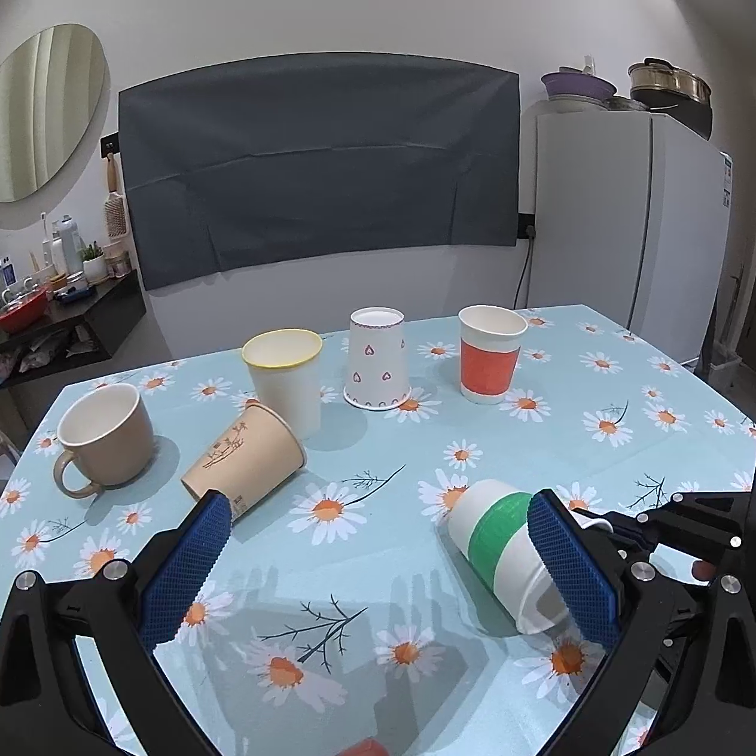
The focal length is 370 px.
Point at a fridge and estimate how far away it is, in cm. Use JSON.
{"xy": [633, 201], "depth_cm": 66.1}
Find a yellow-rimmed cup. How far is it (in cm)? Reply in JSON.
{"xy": [280, 357], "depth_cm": 30.9}
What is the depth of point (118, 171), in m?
0.68
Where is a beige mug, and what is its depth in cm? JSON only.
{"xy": [107, 411], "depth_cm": 31.1}
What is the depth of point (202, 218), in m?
0.83
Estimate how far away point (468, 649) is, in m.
0.18
